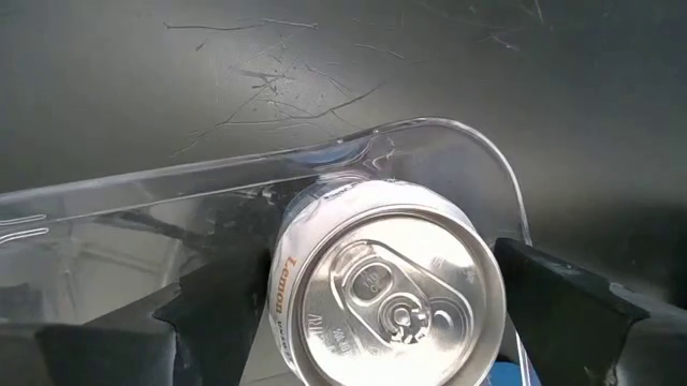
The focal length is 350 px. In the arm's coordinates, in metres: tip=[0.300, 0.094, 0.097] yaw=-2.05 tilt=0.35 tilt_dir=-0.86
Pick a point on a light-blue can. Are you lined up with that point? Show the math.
Light-blue can: at (388, 295)
Where the gripper would land: (382, 253)
Gap right in the image ≈ -0.004 m
Gap up in the image ≈ -0.005 m
Image right, in the arm's axes = (cos(yaw), sin(yaw)) = (cos(-2.05), sin(-2.05)) = (-0.461, -0.887)
Image up, in the arm's axes = (-sin(yaw), cos(yaw)) = (0.887, -0.461)
Move = gap right * image right + gap up * image up = -0.004 * (-0.461, -0.887) + (-0.005) * (0.887, -0.461) = (-0.003, 0.006) m
New position = tip + move = (0.300, 0.094) + (-0.003, 0.006) = (0.297, 0.100) m
Distance to move = sqrt((-0.003)^2 + 0.006^2) = 0.007 m
Lined up (within 0.02 m)? 0.007 < 0.02, so yes
